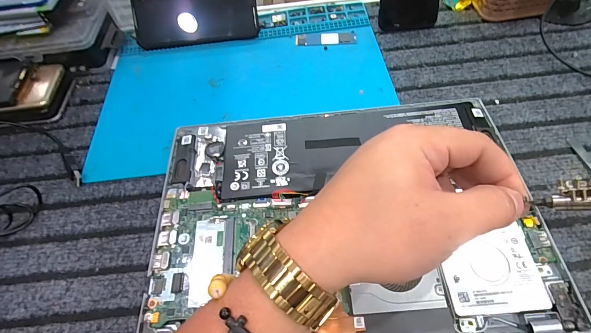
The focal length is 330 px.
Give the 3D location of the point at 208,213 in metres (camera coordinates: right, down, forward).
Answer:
(-0.079, 0.042, 0.304)

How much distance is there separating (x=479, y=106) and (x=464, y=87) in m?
0.05

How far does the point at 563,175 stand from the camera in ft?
1.00

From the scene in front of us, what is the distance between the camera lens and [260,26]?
1.451ft

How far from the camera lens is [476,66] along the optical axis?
15.13 inches

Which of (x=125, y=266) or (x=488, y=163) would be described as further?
(x=125, y=266)

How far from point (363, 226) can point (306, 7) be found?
1.274ft

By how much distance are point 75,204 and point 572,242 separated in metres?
0.46

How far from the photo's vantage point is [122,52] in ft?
1.46

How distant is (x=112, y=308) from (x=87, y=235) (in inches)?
3.08

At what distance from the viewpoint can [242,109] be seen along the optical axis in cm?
37.9

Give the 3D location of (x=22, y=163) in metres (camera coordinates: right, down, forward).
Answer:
(-0.301, -0.004, 0.373)

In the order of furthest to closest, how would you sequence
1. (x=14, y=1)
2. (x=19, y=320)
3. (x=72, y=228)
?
(x=14, y=1) → (x=72, y=228) → (x=19, y=320)

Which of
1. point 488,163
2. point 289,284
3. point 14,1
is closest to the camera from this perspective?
point 289,284

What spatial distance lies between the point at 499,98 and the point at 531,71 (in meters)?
0.06

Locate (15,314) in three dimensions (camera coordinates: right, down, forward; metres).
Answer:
(-0.236, 0.124, 0.291)

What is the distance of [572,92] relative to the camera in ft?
1.16

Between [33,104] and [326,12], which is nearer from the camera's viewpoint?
[33,104]

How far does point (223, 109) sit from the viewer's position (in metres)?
0.38

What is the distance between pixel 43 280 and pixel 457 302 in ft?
1.14

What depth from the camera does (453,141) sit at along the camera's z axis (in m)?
0.19

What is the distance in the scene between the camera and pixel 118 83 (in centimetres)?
41.0

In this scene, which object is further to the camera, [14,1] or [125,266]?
[14,1]
